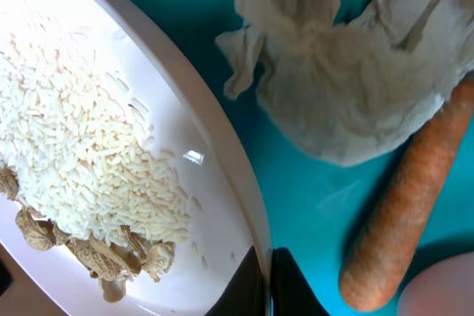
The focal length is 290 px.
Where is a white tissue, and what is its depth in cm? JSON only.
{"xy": [361, 78], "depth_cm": 8.6}
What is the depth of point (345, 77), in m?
0.087
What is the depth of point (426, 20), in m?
0.078
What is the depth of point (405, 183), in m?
0.119
